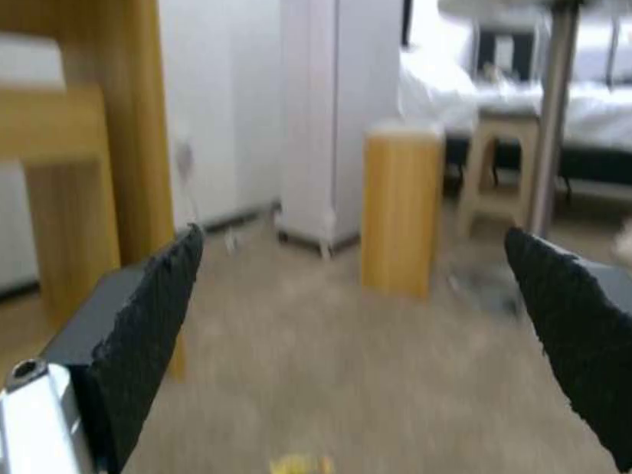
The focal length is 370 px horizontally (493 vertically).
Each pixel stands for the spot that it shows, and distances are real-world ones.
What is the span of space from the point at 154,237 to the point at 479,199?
161.2 centimetres

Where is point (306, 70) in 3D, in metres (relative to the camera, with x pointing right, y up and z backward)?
(-0.039, 0.501, -1.495)

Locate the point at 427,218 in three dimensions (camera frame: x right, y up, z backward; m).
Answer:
(0.363, 0.045, -1.208)

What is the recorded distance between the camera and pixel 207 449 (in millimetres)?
711

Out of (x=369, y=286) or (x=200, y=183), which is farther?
(x=200, y=183)

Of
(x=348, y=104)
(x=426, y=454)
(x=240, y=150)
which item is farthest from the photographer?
(x=240, y=150)

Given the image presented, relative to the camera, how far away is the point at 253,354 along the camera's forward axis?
3.214ft

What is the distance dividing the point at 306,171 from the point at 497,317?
845mm

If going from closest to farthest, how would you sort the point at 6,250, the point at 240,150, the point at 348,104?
the point at 6,250, the point at 348,104, the point at 240,150

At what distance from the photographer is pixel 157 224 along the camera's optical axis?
0.813m

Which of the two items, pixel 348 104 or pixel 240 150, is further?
pixel 240 150

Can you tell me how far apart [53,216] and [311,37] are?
99.0cm

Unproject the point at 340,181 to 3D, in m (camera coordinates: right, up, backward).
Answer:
(0.103, 0.175, -1.558)

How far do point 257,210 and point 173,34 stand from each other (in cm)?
77.9

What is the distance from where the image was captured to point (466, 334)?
42.51 inches

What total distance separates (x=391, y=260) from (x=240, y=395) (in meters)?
0.655

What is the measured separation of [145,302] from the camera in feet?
0.293

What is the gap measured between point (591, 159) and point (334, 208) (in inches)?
63.29

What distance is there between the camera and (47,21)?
90.1cm

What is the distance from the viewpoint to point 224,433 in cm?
74.5

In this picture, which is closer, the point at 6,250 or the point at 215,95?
the point at 6,250

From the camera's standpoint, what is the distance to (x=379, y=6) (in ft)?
5.211

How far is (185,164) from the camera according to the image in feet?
5.476
